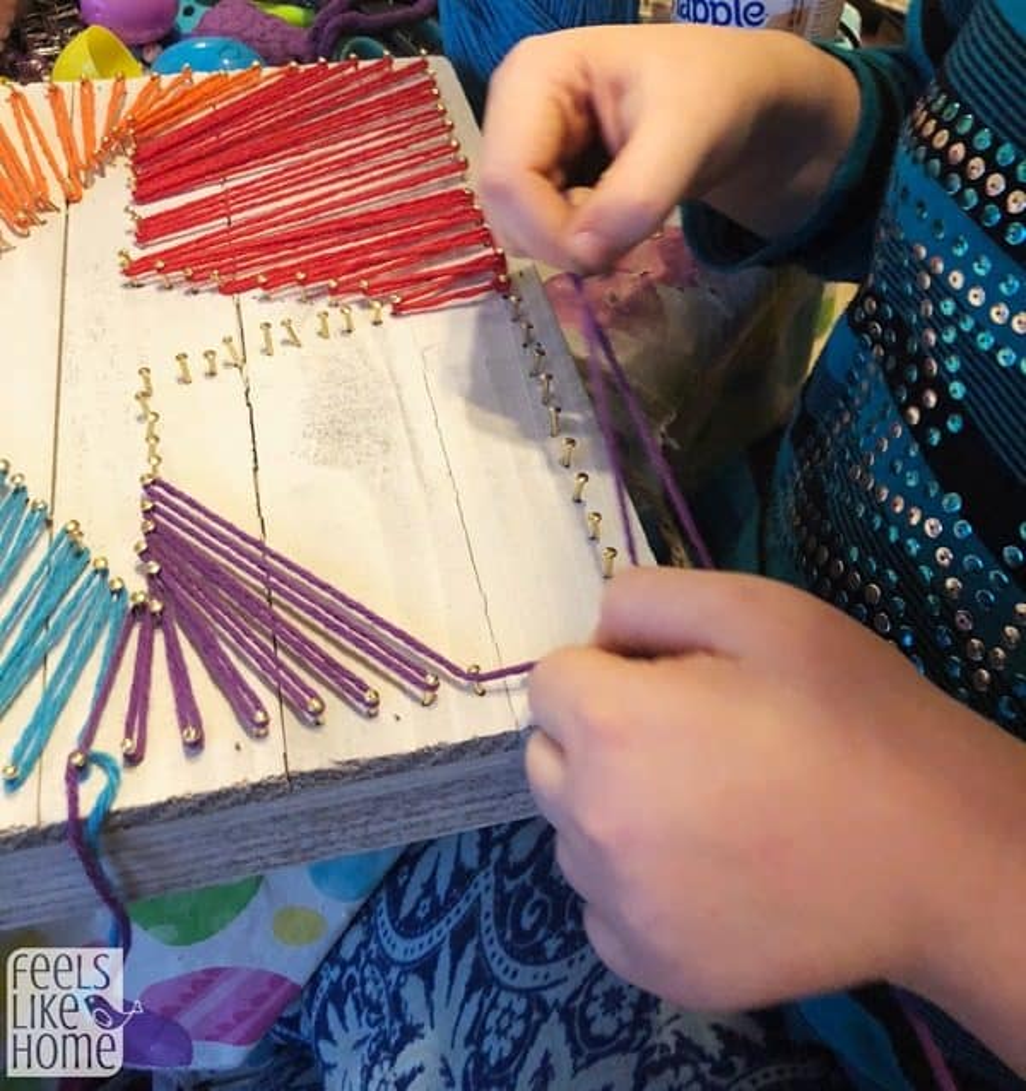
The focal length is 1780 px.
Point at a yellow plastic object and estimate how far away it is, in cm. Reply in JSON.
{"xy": [94, 57], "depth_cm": 84.9}
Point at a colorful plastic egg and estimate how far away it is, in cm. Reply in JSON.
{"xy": [206, 55], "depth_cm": 84.1}
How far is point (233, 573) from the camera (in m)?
0.595
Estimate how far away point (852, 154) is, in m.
0.693
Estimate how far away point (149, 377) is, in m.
0.656
